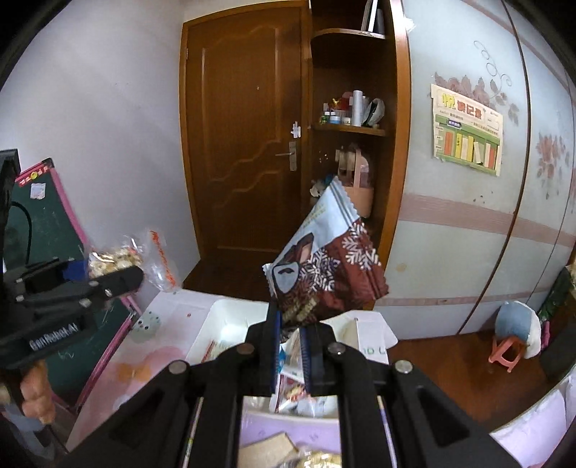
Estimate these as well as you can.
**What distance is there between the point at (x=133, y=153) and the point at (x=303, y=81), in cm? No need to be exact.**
Around 107 centimeters

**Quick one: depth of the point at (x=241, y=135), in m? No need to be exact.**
Around 1.30 meters

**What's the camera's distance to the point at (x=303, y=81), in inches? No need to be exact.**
Around 41 inches

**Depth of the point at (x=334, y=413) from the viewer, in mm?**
Around 321 millimeters

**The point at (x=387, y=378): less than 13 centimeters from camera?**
Yes

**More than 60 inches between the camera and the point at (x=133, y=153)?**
No

